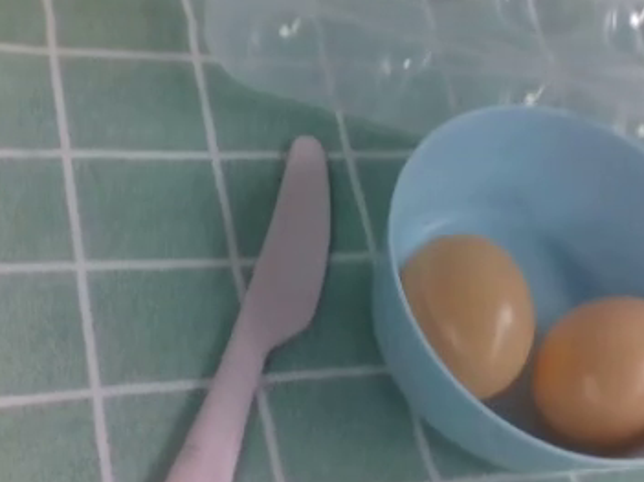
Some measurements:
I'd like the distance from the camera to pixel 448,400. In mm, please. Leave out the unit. 296
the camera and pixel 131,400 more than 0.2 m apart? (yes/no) yes
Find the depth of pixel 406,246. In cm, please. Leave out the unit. 33.4
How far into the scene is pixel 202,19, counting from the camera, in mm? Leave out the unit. 383
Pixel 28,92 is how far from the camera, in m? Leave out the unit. 0.347
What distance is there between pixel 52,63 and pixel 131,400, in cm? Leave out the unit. 11.6
